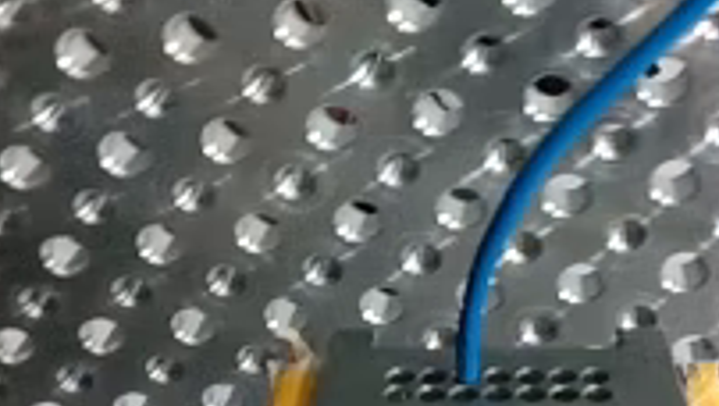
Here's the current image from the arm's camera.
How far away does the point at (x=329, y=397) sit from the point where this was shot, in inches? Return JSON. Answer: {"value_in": 4.7}
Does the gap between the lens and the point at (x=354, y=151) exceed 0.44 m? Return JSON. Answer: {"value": false}
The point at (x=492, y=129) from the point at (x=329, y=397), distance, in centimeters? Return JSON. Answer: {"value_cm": 8.6}
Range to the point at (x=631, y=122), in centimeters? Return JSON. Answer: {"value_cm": 18.8}
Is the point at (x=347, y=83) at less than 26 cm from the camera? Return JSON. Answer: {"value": true}
